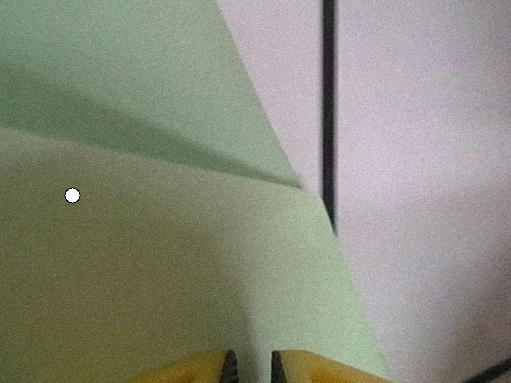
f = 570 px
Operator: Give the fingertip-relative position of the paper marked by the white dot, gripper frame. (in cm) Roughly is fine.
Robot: 2 to the left, 3 up, 0 back
